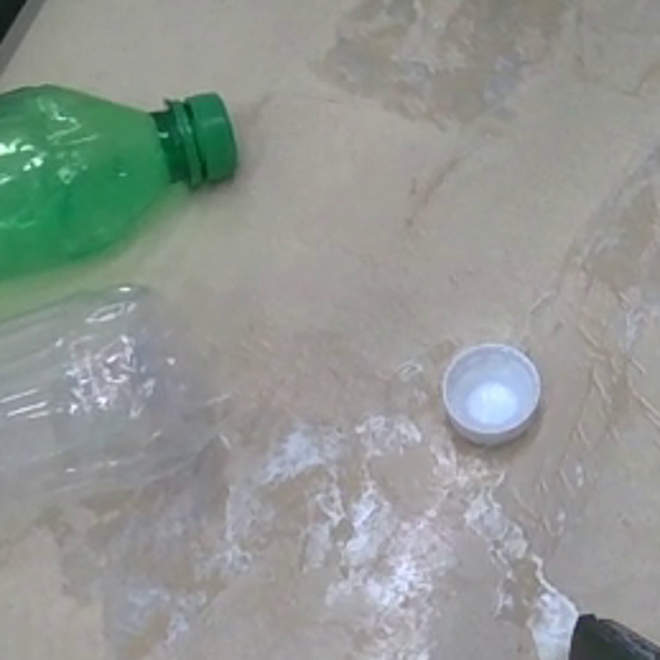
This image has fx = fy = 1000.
Operator: Move the loose white cap seen at (487, 393), not the camera: which way, horizontally, gets it centred in the image?
Robot: left
Operator: Is the loose white cap seen at (487, 393) too wide for the jaws at an opening of 13 mm?
Robot: yes
